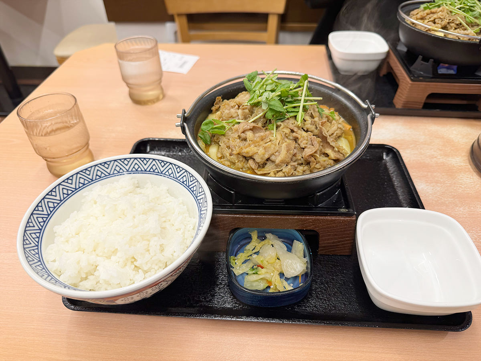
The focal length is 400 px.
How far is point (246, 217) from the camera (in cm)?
36.3
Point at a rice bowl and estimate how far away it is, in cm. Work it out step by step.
Location: (70, 202)
Endpoints: (19, 251), (207, 187)
Span in pixels = √((207 - 19)² + (251 - 187)²) = 199 px
Actual span ≈ 17.5 cm
Depth = focal length × actual span / span in pixels = 400 × 17.5 / 199 = 35.2 cm
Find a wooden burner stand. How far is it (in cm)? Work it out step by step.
Location: (322, 224)
Endpoints: (209, 226), (354, 232)
Span in pixels = √((354 - 209)² + (232 - 226)²) = 145 px
Actual span ≈ 13.1 cm
Depth = focal length × actual span / span in pixels = 400 × 13.1 / 145 = 36.1 cm
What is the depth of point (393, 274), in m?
0.350
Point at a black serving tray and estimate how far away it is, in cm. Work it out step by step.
Location: (328, 271)
Endpoints: (62, 300), (420, 207)
Span in pixels = √((420 - 62)² + (300 - 207)²) = 370 px
Actual span ≈ 32.5 cm
Depth = focal length × actual span / span in pixels = 400 × 32.5 / 370 = 35.1 cm
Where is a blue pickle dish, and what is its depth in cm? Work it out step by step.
Location: (265, 294)
Endpoints: (228, 238), (303, 297)
Span in pixels = √((303 - 228)² + (297 - 238)²) = 95 px
Actual span ≈ 7.9 cm
Depth = focal length × actual span / span in pixels = 400 × 7.9 / 95 = 33.3 cm
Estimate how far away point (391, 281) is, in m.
0.345
